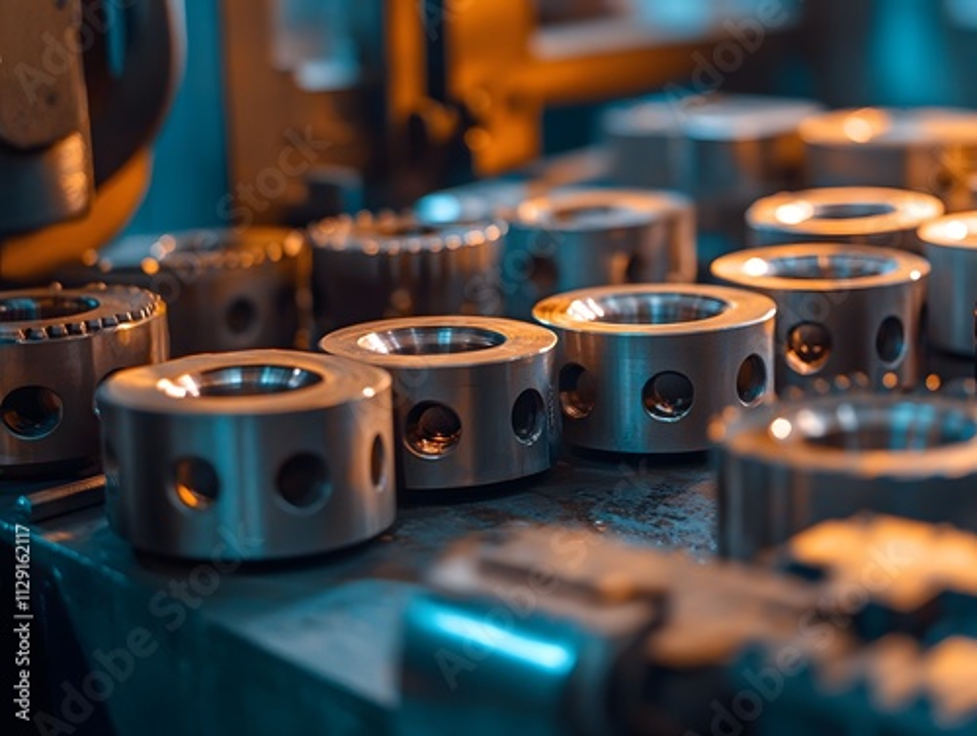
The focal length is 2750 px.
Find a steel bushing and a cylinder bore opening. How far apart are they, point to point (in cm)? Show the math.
Steel bushing: at (249, 455), depth ≈ 55.7 cm
Cylinder bore opening: at (239, 381), depth ≈ 59.7 cm
Gap across the image ≈ 1.6 cm
Depth gap = 59.7 − 55.7 = 4.0 cm
Distance = √(gap across the image² + depth gap²) = √(1.6² + 4.0²) = 4.3 cm
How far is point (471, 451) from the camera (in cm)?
60.8
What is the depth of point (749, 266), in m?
0.70
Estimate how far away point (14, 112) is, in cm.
66.1
